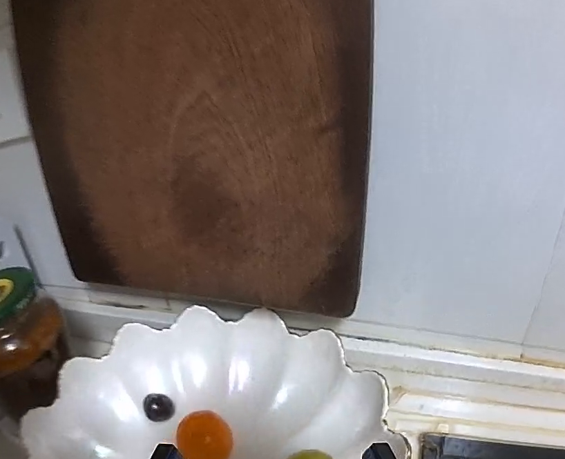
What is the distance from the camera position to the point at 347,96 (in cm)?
24.2

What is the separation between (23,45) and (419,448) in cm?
45.9

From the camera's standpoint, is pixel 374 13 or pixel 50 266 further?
pixel 50 266

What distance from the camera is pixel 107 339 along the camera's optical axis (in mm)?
436

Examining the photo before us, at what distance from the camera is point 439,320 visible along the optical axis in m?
0.334

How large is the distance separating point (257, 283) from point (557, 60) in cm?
27.1

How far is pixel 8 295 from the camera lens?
0.933ft

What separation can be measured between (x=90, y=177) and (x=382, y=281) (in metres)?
0.248

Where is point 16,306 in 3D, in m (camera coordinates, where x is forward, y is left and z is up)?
(0.277, 0.203, -0.047)

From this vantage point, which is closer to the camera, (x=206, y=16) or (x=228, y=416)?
(x=206, y=16)

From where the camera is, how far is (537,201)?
0.870ft

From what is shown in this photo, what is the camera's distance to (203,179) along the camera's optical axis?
29.5 cm

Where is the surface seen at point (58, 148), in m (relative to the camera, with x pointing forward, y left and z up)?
(0.312, 0.179, 0.076)

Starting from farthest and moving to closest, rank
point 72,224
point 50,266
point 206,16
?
point 50,266 → point 72,224 → point 206,16

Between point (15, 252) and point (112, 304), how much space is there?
0.125m

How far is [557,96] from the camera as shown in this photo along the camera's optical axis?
0.228 meters

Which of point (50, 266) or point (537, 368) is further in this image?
point (50, 266)

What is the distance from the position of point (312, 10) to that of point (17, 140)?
297 millimetres

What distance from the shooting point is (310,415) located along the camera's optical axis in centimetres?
32.1

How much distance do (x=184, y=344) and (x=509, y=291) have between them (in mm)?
280

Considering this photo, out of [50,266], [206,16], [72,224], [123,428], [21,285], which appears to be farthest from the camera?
[50,266]

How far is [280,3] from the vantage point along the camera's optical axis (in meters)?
0.225

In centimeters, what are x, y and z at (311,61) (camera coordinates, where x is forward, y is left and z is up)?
(23.8, -1.7, 10.1)
